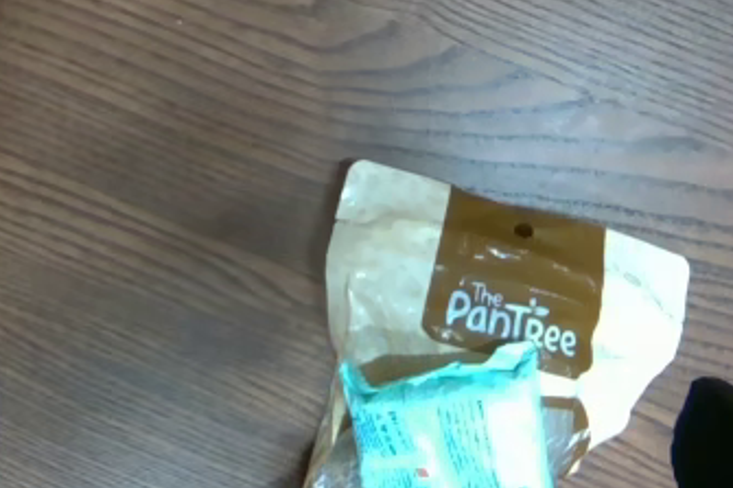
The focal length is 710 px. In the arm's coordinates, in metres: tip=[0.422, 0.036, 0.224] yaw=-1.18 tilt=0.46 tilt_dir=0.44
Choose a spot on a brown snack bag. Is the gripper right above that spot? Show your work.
Brown snack bag: pixel (464, 274)
Where the gripper would land: (334, 240)
Error right in the picture ≈ 0.053 m
Error up in the picture ≈ -0.012 m
Picture right, in the arm's axes = (cos(yaw), sin(yaw)) = (cos(-1.18), sin(-1.18)) = (0.381, -0.925)
Picture up, in the arm's axes = (-sin(yaw), cos(yaw)) = (0.925, 0.381)
Move = error right × picture right + error up × picture up = 0.053 × (0.381, -0.925) + (-0.012) × (0.925, 0.381) = (0.009, -0.054) m
New position = tip + move = (0.422, 0.036) + (0.009, -0.054) = (0.431, -0.018) m
Length of the move = √(0.009² + (-0.054)²) = 0.055 m
Lined up (within 0.02 m)? 0.055 ≥ 0.02, so no
